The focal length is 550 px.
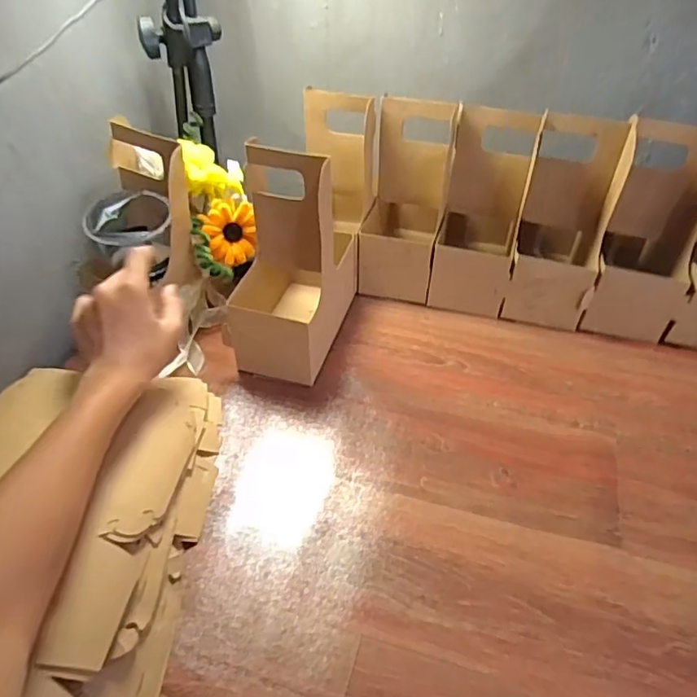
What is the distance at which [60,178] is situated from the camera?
595 mm

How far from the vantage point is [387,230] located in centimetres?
86.6

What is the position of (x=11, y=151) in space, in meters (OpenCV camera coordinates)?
(-0.321, -0.188, 0.527)

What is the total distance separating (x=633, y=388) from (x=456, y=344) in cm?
19.8

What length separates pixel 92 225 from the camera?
56.8 centimetres

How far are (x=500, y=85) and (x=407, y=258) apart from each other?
0.25 meters

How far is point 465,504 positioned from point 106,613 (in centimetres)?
30.1

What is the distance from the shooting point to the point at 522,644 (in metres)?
0.41

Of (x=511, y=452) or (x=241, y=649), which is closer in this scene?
(x=241, y=649)

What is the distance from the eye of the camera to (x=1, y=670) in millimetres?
267

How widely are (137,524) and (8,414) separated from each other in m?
0.18

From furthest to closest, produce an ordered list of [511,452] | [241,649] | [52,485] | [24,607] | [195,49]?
[195,49] → [511,452] → [241,649] → [52,485] → [24,607]

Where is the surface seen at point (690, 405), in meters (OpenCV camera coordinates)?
(0.361, 0.061, 0.585)

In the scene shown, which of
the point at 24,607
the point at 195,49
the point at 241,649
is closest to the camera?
the point at 24,607

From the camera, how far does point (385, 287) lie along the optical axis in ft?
2.38

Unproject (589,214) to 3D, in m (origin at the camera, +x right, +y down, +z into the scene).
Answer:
(0.296, -0.164, 0.676)

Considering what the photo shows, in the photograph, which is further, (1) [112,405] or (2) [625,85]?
(2) [625,85]

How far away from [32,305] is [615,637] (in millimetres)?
624

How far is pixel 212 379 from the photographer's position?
2.032 ft

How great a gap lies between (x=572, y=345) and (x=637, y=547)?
0.871ft

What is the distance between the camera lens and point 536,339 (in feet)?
2.20

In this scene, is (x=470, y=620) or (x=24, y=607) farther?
(x=470, y=620)

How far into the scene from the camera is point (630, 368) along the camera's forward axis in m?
0.64
